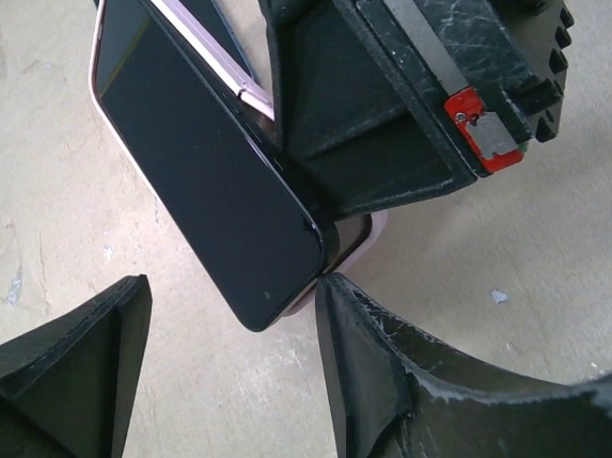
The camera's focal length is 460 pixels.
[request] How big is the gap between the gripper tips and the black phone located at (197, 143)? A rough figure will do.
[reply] about 6 centimeters
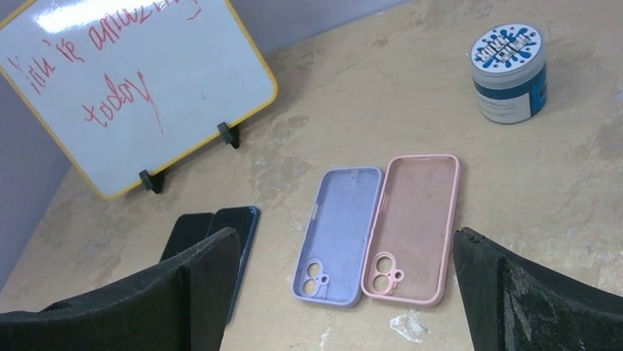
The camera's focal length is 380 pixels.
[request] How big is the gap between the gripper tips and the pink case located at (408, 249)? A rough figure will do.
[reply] about 21 centimeters
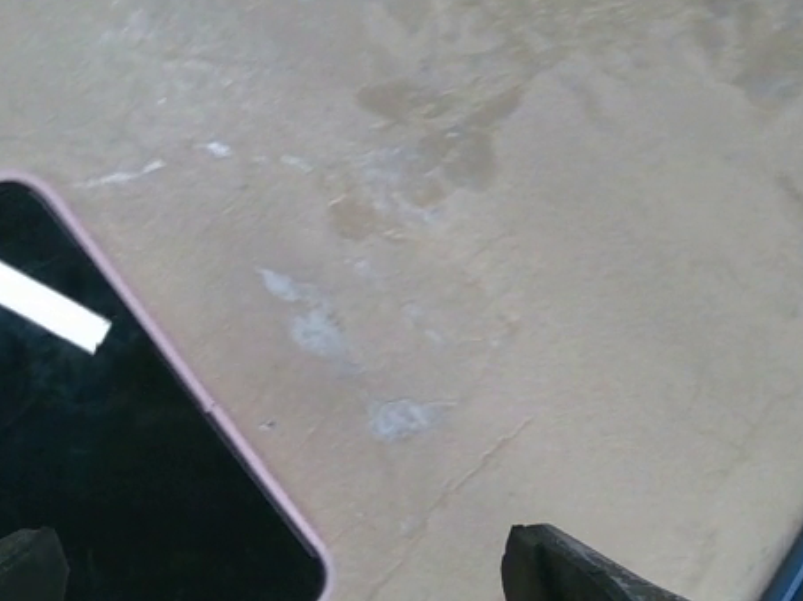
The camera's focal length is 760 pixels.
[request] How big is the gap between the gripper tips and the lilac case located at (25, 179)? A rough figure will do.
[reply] about 12 centimeters
